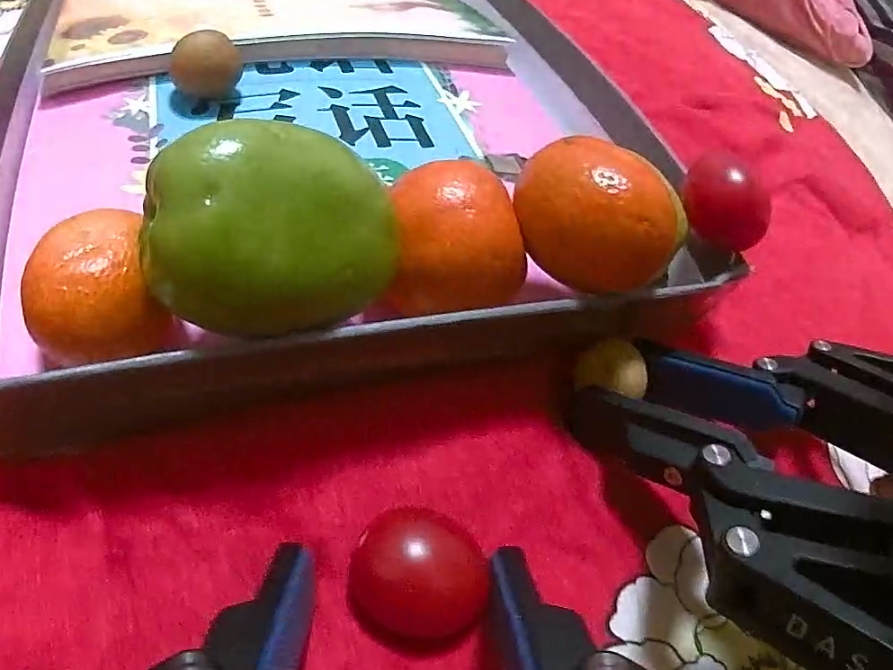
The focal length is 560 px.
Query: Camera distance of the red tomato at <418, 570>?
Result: Roughly 11cm
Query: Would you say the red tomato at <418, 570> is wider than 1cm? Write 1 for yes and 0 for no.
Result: 1
